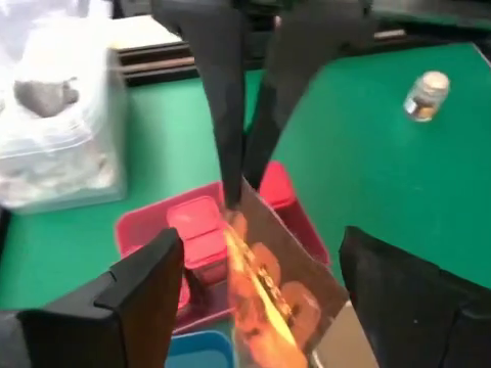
[request] Check whether the width of the small jar at (430,90) is under 0.031 metres. Write 1 for yes and 0 for no.
[reply] 0
[request] please estimate depth for the small jar at (430,90)
Reply in plain English.
[reply] I'd say 0.43 metres.
[request] Could you tell me how far apart the small jar at (430,90) and the blue tray at (201,349) really are? Reply in plain English.
[reply] Straight line: 0.42 metres.
